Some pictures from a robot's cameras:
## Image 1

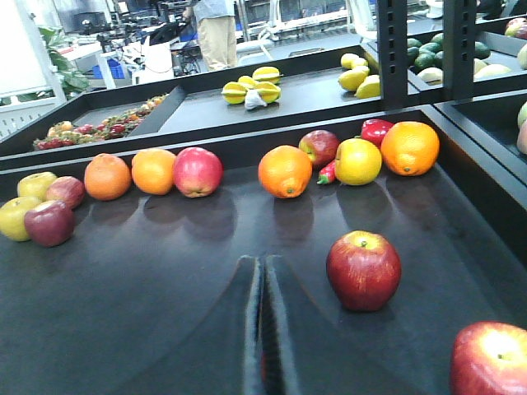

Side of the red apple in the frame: right.
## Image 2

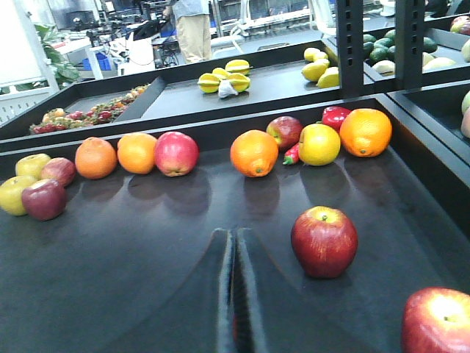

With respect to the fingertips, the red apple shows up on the right side of the frame.
